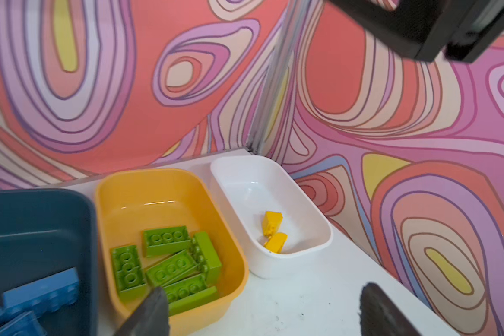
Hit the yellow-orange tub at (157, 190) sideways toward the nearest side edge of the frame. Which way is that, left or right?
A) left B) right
A

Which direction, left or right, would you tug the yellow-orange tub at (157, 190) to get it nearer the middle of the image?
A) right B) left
A

